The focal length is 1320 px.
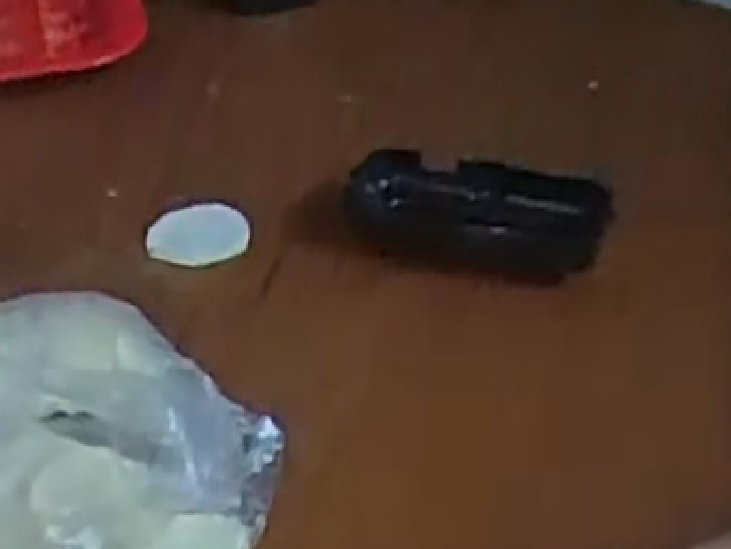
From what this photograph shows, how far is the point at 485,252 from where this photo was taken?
1.980ft

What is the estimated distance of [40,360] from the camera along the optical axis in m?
0.432

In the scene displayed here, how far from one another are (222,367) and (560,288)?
0.153 metres

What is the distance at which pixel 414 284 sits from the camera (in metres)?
0.599

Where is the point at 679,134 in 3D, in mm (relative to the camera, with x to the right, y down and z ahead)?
(213, -97, 981)

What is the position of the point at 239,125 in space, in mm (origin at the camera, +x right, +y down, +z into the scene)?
(-79, -92, 822)

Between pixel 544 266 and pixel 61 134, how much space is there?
32.8cm

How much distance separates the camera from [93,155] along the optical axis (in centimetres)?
81.1

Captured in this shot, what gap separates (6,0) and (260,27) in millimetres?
173

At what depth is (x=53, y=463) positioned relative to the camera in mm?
465

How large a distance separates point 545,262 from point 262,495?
187 millimetres

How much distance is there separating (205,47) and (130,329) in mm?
316

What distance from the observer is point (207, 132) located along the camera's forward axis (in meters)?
0.821

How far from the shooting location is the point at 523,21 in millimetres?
845

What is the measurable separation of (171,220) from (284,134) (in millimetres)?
234

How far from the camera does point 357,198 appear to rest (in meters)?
0.623

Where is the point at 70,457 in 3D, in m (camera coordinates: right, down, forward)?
(-0.106, 0.066, 0.467)

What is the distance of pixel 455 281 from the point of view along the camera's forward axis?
59.8 cm
